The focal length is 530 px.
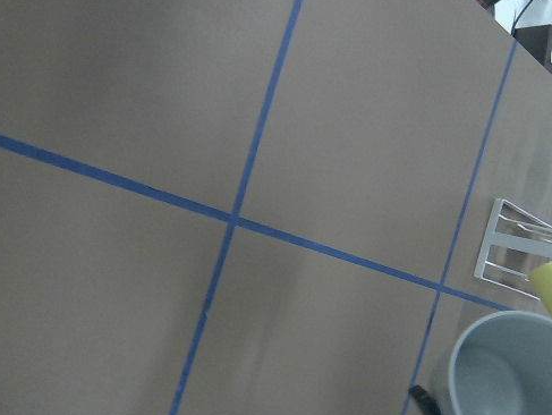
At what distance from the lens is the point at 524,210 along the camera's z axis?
2.980 feet

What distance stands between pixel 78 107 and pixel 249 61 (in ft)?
0.604

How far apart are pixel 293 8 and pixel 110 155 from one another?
256mm

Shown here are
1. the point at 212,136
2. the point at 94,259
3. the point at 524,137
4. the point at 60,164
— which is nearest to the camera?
the point at 60,164

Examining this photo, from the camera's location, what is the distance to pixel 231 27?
0.530m

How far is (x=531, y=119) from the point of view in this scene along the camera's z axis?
0.883 meters

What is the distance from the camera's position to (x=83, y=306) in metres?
0.480

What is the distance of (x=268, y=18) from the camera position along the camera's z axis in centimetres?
55.4

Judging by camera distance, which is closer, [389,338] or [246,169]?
[246,169]

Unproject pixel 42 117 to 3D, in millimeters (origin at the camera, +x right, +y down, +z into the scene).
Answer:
(-195, -75, 437)

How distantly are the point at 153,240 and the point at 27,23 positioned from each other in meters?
0.218

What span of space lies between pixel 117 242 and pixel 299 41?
0.292 metres

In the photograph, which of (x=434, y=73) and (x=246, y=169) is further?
(x=434, y=73)

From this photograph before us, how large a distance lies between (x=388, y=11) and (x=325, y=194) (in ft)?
0.781

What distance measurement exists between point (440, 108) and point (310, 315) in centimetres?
34.1

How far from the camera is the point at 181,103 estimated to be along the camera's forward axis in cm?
51.0

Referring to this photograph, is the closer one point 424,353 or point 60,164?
point 60,164

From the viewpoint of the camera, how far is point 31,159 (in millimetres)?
436

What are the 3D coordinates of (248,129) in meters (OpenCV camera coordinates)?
(-0.029, -0.082, 0.560)

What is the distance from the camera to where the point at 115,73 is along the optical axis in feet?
1.534

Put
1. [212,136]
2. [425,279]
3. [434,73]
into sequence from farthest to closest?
[425,279]
[434,73]
[212,136]

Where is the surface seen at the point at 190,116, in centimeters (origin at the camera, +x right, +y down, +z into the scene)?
(-8.4, -9.0, 51.7)

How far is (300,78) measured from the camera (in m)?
0.591
